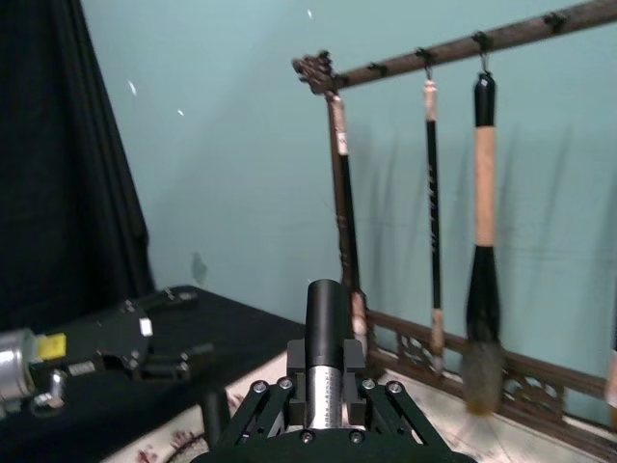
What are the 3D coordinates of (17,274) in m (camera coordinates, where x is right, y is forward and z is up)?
(-0.614, 0.800, -0.091)

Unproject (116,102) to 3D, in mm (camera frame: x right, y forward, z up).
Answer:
(-450, 891, 305)

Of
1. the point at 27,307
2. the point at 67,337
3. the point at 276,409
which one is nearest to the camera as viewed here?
the point at 276,409

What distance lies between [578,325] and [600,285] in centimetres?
4.5

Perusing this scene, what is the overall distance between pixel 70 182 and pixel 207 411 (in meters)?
0.816

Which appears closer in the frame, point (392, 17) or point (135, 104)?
point (392, 17)

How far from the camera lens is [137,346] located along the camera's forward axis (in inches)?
13.33

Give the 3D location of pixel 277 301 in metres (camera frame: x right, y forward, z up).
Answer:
(-0.051, 0.662, -0.122)

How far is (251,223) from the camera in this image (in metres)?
0.662

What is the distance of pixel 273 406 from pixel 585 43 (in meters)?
0.362

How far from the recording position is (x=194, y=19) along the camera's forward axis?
2.069 ft

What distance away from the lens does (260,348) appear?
555 millimetres

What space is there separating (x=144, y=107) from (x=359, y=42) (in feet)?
1.819

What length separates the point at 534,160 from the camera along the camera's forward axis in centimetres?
34.6

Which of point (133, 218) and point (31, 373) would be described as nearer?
point (31, 373)

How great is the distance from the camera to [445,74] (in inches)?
15.03

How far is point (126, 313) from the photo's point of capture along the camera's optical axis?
1.213 feet

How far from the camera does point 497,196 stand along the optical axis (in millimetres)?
374

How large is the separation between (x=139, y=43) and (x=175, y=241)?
416 millimetres

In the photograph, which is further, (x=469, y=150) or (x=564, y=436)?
(x=469, y=150)

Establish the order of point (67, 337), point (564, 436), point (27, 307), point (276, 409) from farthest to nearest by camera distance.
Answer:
point (27, 307), point (67, 337), point (564, 436), point (276, 409)

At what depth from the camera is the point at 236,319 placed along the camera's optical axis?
66.3 cm

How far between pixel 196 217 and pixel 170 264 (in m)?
0.199
